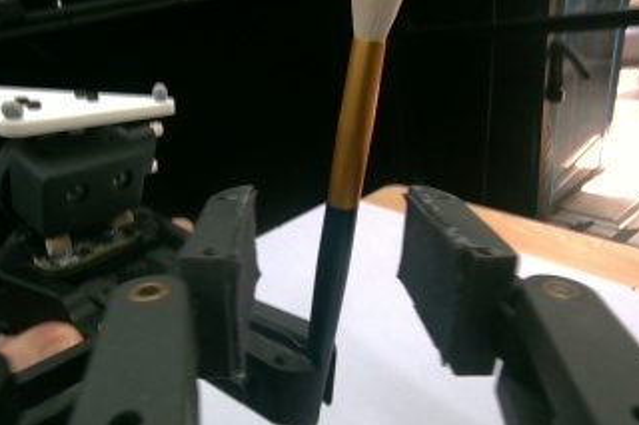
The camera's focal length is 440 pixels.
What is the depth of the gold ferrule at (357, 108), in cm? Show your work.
Real size: about 3.4 cm
Edge pixels: (342, 208), (368, 41)
Size in the image = sqrt((368 - 342)^2 + (208 - 41)^2) = 169 px
Distance = focal length * real size / size in the image = 440 * 3.4 / 169 = 8.9 cm
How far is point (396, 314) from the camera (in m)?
0.420
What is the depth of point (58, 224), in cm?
15.8
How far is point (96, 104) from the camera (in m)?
0.152
